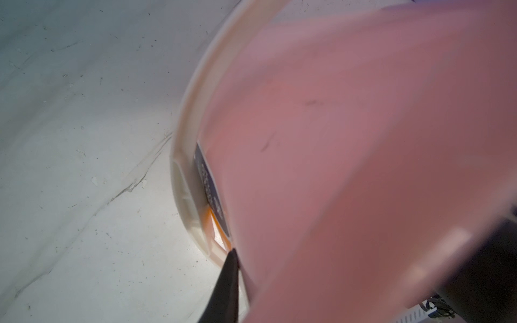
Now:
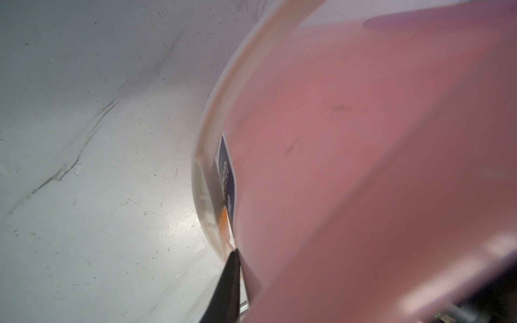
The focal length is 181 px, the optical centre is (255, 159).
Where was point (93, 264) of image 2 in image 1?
[146, 265]
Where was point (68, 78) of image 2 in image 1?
[145, 112]
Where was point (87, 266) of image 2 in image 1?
[141, 266]
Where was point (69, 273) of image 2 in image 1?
[128, 271]
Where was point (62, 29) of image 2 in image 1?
[145, 77]
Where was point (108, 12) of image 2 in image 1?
[178, 63]
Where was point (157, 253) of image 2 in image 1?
[197, 262]
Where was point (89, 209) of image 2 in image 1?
[148, 217]
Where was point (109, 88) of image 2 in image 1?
[172, 119]
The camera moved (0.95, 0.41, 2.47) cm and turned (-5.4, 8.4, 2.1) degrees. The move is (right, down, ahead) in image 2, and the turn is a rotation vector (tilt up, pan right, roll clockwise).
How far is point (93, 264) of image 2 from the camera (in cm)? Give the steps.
Same point in image 1: (146, 265)
Lens distortion: small, but non-square pixels can throw off triangulation
Depth by eye ≈ 21.4 cm
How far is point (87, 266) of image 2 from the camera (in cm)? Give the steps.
Same point in image 1: (141, 266)
Lens distortion: small, but non-square pixels can throw off triangulation
Depth by eye ≈ 21.2 cm
